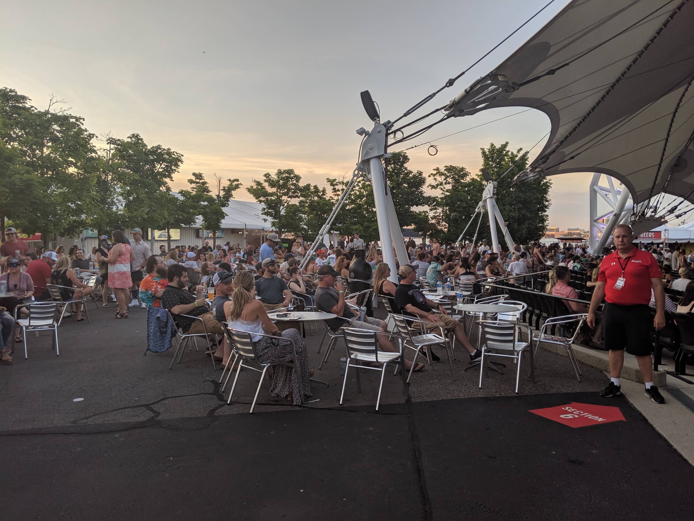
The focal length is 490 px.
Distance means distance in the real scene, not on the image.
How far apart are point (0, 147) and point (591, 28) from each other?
18659 millimetres

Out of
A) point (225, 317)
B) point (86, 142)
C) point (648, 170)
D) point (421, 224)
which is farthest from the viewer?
point (421, 224)

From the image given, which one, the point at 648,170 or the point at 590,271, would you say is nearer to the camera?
the point at 590,271

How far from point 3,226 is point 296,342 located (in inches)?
722

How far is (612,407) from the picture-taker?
15.6ft

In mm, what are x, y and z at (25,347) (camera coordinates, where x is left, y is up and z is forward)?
(4635, -1254, 7062)

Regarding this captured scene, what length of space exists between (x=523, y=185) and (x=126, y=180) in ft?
96.4

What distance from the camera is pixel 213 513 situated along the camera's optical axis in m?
3.00

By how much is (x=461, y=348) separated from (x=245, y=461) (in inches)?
189

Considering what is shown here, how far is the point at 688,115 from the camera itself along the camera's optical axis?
13.0 m

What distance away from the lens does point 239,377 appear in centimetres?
609

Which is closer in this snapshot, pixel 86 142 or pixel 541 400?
pixel 541 400

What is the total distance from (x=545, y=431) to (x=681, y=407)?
1521 millimetres

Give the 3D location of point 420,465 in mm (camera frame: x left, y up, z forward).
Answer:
(-535, -1504, 3588)

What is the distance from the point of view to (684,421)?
4.31 metres

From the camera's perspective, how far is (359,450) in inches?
153

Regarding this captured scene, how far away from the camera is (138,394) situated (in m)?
5.43

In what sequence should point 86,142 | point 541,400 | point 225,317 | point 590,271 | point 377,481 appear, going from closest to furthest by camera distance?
point 377,481
point 541,400
point 225,317
point 590,271
point 86,142

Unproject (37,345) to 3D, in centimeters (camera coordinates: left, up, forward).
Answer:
(510, -139, 806)

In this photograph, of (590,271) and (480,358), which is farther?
(590,271)

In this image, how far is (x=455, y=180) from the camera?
4028cm

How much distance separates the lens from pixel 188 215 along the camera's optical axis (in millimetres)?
36969

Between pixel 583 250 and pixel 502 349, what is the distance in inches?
1203
